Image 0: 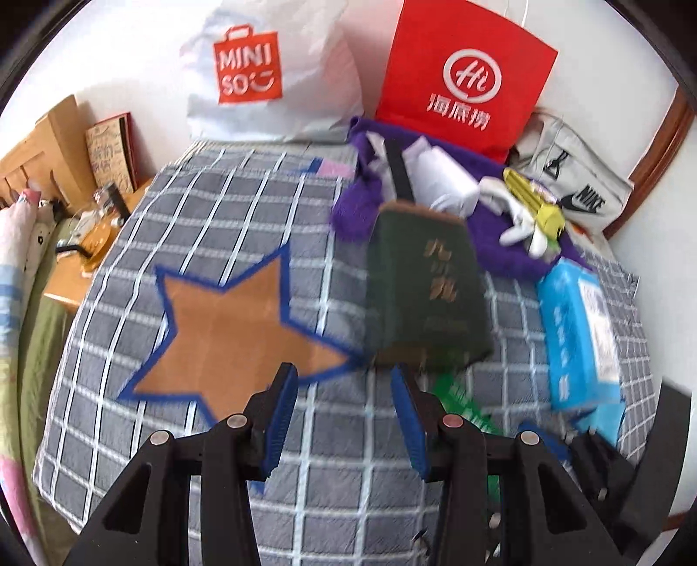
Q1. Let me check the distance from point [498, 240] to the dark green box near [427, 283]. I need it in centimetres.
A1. 19.0 centimetres.

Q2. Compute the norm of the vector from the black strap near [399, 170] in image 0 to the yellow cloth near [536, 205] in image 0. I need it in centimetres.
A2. 17.5 centimetres.

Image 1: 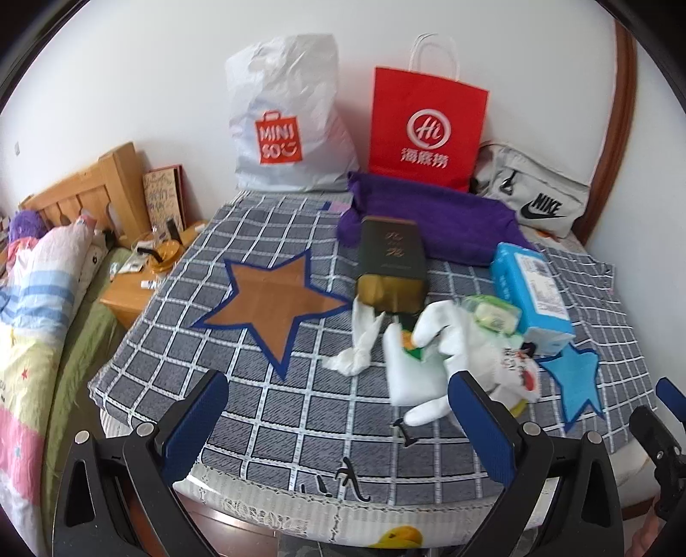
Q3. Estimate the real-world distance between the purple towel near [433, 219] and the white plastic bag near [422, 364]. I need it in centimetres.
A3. 33.4 centimetres.

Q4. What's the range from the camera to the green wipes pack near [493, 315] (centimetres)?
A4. 24.2 centimetres.

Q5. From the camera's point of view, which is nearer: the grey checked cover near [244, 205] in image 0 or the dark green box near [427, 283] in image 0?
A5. The dark green box.

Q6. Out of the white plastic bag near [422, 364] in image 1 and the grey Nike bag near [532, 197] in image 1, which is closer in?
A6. The white plastic bag.

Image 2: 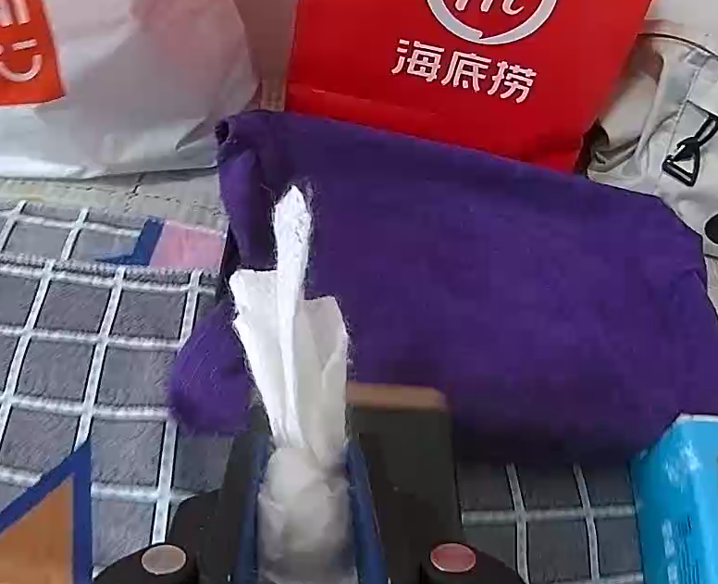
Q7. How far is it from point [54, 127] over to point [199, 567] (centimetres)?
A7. 28.5 centimetres.

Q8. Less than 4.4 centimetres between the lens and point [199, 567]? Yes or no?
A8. No.

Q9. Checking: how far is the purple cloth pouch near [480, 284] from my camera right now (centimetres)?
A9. 35.2 centimetres.

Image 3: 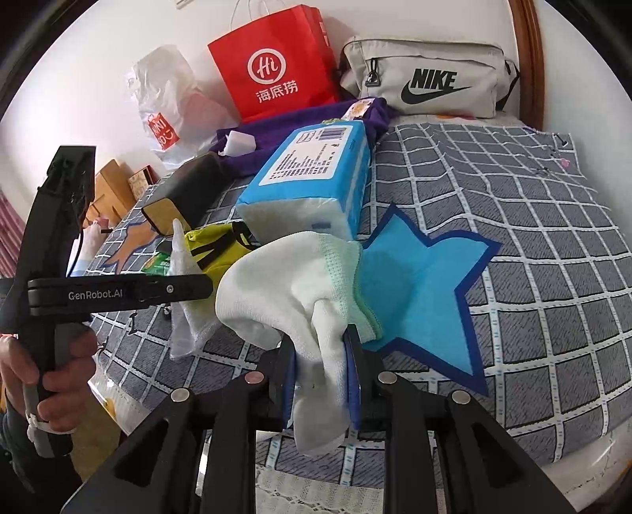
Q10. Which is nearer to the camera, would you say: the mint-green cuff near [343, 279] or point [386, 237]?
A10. The mint-green cuff near [343, 279].

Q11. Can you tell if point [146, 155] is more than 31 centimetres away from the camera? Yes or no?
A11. Yes.

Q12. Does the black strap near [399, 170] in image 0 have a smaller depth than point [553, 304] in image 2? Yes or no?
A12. Yes.

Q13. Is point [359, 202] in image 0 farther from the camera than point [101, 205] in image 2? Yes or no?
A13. No.

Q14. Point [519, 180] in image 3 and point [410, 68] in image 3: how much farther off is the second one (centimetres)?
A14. 11.7 centimetres.

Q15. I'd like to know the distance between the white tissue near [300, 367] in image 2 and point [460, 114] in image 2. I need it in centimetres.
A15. 30.6 centimetres.

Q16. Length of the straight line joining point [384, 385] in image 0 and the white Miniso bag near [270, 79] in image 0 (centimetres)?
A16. 32.6 centimetres.

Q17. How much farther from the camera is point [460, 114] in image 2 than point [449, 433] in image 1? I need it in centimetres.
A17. 16.2 centimetres.

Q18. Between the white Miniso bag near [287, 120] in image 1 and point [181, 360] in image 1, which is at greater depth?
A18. The white Miniso bag near [287, 120] in image 1.

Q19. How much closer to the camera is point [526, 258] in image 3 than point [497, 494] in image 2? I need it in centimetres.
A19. 12.7 centimetres.

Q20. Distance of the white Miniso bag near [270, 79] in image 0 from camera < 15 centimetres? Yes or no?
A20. No.

